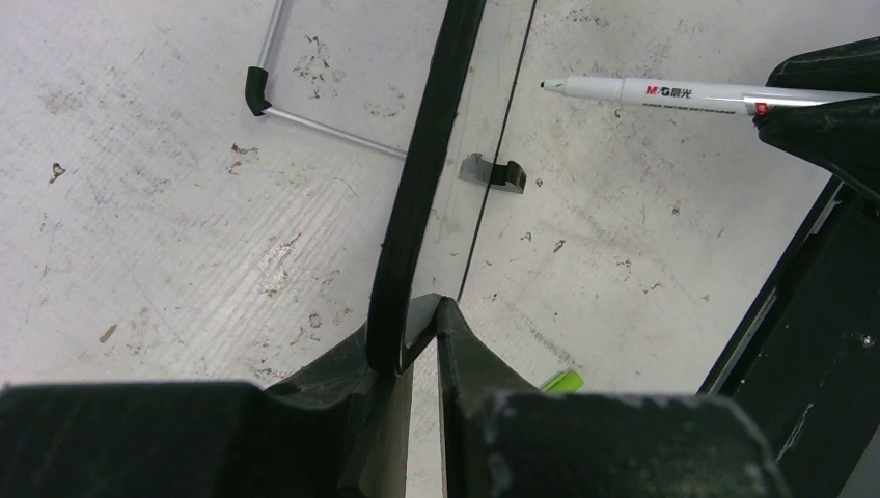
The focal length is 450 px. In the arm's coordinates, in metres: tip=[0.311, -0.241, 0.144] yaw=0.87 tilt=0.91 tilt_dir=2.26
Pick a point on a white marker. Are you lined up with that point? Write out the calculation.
White marker: pixel (686, 95)
Where the gripper would land, going straight down: (422, 305)
Offset right in the image ≈ 0.091 m
Offset up in the image ≈ 0.073 m
Image right, in the arm's axes = (cos(yaw), sin(yaw)) = (cos(0.87), sin(0.87)) = (0.645, 0.764)
Image up, in the arm's axes = (-sin(yaw), cos(yaw)) = (-0.764, 0.645)
Move = offset right × image right + offset up × image up = 0.091 × (0.645, 0.764) + 0.073 × (-0.764, 0.645) = (0.003, 0.117) m
Target = tip + move = (0.311, -0.241) + (0.003, 0.117) = (0.314, -0.124) m
Length of the move = √(0.003² + 0.117²) = 0.117 m
Lined up (within 0.02 m)? 0.117 ≥ 0.02, so no
